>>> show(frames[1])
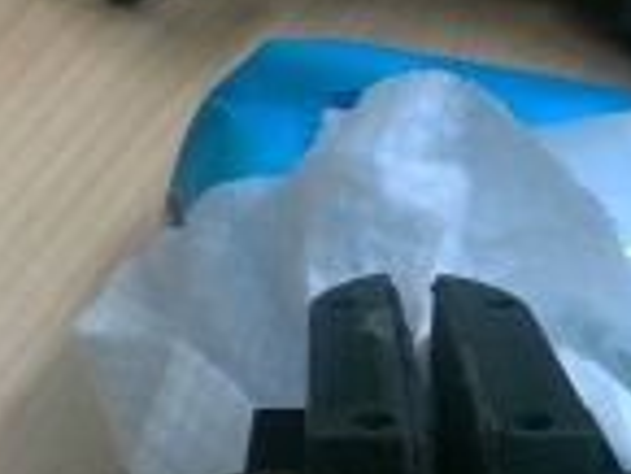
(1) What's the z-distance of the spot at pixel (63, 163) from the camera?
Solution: 24cm
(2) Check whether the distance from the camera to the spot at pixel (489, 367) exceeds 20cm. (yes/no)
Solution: no
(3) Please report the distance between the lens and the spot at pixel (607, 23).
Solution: 32cm
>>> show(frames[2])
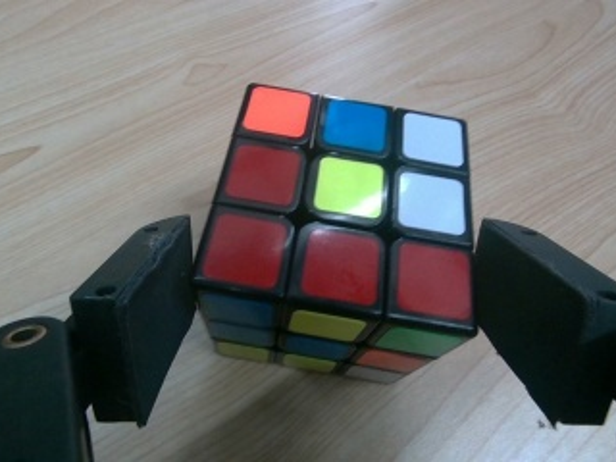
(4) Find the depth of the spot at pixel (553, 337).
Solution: 7cm
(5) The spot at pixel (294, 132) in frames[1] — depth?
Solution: 17cm
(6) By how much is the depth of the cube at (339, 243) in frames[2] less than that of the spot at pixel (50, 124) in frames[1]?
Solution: 17cm
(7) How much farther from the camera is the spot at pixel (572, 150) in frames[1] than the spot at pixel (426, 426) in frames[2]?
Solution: 4cm
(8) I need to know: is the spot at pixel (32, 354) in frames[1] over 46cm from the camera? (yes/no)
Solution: no
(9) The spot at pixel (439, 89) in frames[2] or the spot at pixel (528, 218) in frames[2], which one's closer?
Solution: the spot at pixel (528, 218) in frames[2]
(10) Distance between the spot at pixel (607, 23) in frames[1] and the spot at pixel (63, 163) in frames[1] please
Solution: 19cm
